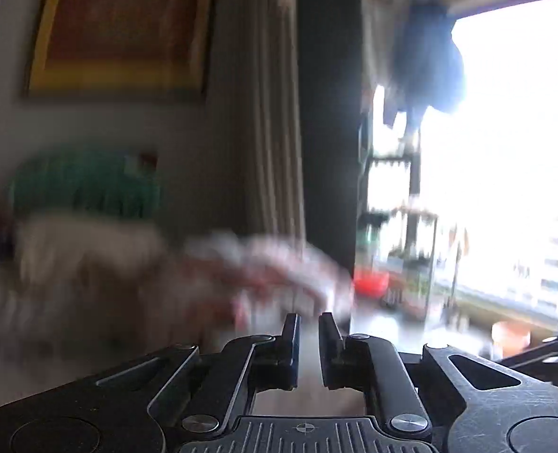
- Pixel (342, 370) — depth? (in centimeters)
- approx. 10.2 cm
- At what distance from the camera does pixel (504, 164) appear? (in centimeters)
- approx. 221.4 cm
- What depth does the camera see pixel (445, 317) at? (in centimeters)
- approx. 234.3 cm
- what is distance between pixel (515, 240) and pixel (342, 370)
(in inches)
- approx. 106.6 in
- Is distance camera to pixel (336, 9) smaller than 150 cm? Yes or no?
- yes
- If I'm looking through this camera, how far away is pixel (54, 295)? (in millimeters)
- approx. 868 mm
